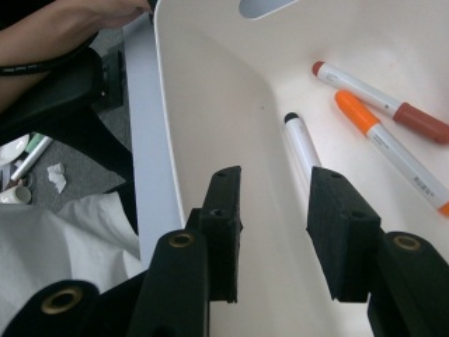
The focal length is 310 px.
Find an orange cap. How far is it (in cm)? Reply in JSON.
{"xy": [354, 108], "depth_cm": 26.1}
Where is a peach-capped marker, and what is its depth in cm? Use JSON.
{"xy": [430, 187], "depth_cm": 22.6}
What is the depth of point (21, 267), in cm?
33.9
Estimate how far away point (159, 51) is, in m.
0.178
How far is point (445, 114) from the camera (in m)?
0.244
